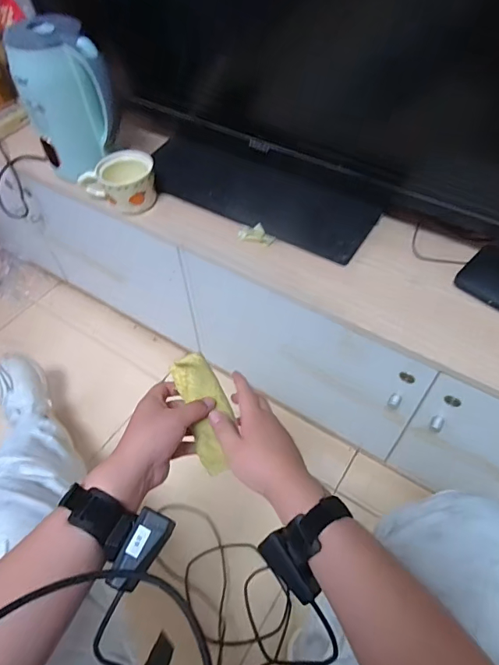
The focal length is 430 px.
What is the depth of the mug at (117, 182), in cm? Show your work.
Opposite edges: (77, 183), (154, 183)
True span ≈ 14.9 cm
Apparent span = 154 - 77 = 77 px
Depth = focal length * true span / apparent span = 430 * 14.9 / 77 = 83.2 cm
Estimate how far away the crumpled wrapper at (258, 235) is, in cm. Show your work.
Opposite edges: (238, 231), (275, 240)
True span ≈ 6.9 cm
Apparent span = sqrt((275 - 238)^2 + (240 - 231)^2) = 38 px
Depth = focal length * true span / apparent span = 430 * 6.9 / 38 = 78.1 cm
